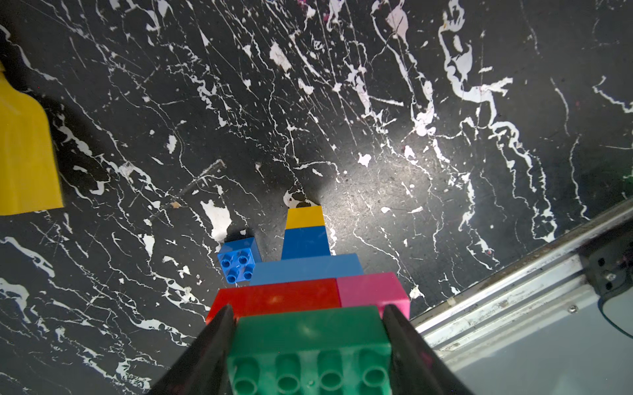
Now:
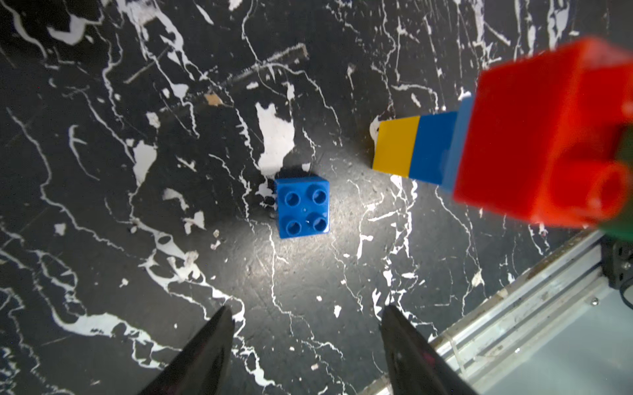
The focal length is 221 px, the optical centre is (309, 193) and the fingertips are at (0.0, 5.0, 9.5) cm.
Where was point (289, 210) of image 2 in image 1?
[226, 269]
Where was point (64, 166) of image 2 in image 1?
[114, 252]
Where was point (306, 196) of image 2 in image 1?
[235, 259]
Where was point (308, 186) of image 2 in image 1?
[236, 253]
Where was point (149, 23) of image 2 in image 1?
[131, 174]
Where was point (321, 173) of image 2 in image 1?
[254, 234]
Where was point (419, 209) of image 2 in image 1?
[341, 247]
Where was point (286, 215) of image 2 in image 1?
[226, 270]
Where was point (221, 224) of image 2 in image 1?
[199, 271]
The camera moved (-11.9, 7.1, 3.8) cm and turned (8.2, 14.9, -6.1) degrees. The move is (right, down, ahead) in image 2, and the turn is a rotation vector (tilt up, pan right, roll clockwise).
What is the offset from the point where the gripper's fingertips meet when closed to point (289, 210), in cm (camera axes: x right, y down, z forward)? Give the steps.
Same point in image 1: (226, 269)
Lens distortion: small
With the camera's turn undone = (226, 269) rotated by (-8.2, -14.9, 6.1) degrees = (131, 307)
Disparity in x = 131 - 289 = -158 px
Pixels from centre = 131 - 309 = -178 px
Depth = (focal length · move right - pixels from centre · move ahead) / disparity = (221 · (-11.9) - (-178) · 3.8) / (-158) = (-2629.9 - (-676.4)) / (-158) = -1953.5 / (-158) = 12.4 cm
Right of the camera = (x - centre x) · depth / focal length = (289 - 309) · 12.4 / 221 = -1.1 cm
Down from the camera = (y - centre y) · depth / focal length = (210 - 193) · 12.4 / 221 = 1.0 cm
Offset = (right, down, depth) - fingertips = (-1.1, 1.0, 12.4) - (0.0, 5.0, 9.5) = (-1.1, -4.0, 2.9) cm
Between the fingers? no
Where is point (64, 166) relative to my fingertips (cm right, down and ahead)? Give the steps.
Same point in image 1: (114, 252)
Lens distortion: small
With the camera's turn undone = (114, 252) rotated by (-8.2, -14.9, 6.1) degrees = (-51, 282)
Disparity in y = 282 - 166 = 116 px
Pixels from centre = 282 - 193 = 89 px
Depth = (focal length · move down - pixels from centre · move ahead) / disparity = (221 · 7.1 - 89 · 3.8) / 116 = (1569.1 - 338.2) / 116 = 1230.9 / 116 = 10.6 cm
Right of the camera = (x - centre x) · depth / focal length = (64 - 309) · 10.6 / 221 = -11.8 cm
Down from the camera = (y - centre y) · depth / focal length = (166 - 193) · 10.6 / 221 = -1.3 cm
Offset = (right, down, depth) - fingertips = (-11.8, -1.3, 10.6) - (0.0, 5.0, 9.5) = (-11.8, -6.3, 1.1) cm
Between the fingers? no
